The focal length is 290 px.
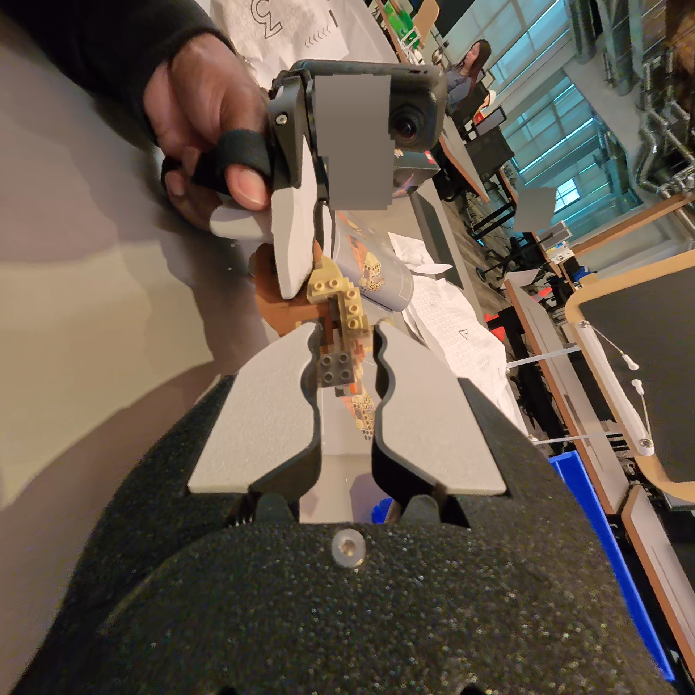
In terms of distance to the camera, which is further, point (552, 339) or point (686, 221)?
point (686, 221)

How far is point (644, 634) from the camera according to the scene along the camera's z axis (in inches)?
11.70

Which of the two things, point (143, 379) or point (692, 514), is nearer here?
point (143, 379)

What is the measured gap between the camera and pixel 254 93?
17.2 cm

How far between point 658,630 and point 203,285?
2047mm

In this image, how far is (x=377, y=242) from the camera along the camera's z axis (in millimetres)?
406

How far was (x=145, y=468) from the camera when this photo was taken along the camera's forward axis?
0.07 m

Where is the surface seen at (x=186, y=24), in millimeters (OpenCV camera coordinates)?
(-97, -194, 175)

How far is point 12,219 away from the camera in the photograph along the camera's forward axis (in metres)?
0.16

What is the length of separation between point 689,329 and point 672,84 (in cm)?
703.1

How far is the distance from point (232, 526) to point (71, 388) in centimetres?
14.7

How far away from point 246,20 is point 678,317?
0.70 m

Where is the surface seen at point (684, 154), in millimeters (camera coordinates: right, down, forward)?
(5152, -2956, 4455)

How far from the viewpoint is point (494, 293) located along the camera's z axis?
4260mm

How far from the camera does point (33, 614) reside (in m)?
0.11

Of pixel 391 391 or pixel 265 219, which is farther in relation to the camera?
pixel 265 219

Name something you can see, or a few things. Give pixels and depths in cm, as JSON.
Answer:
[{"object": "tan model", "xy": [349, 304], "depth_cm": 14.4}]

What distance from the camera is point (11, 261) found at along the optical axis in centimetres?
15.1
